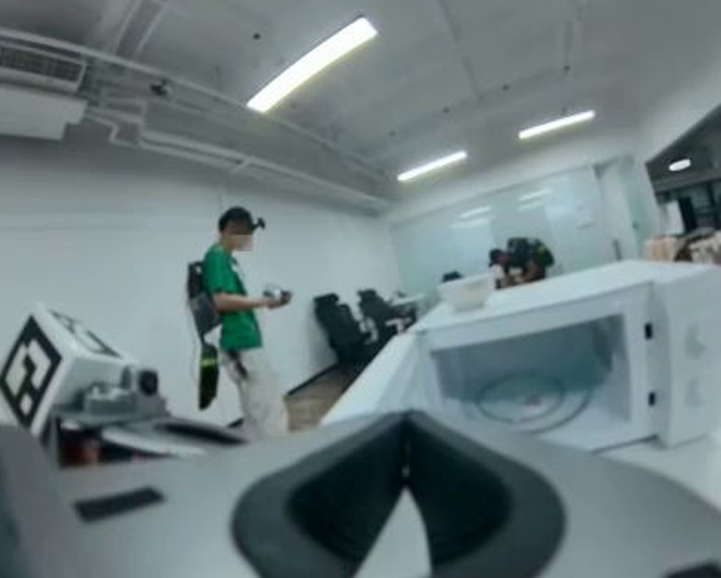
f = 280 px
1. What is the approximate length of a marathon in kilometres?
About 42.2 kilometres.
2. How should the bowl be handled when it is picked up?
Grip it gently by the rim and keep it level while lifting.
3. So how far away from us is the spot at 433,162 in this picture in feet? A rough figure will do.
14
4. Which is the closer of the two, the spot at 411,120 or the open microwave located at 573,351?
open microwave located at 573,351
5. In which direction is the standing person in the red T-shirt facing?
The T-shirt is green; facing right.
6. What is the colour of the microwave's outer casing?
White.
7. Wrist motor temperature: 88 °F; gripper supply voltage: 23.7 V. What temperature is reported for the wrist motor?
The wrist motor temperature is reported as 88 °F.
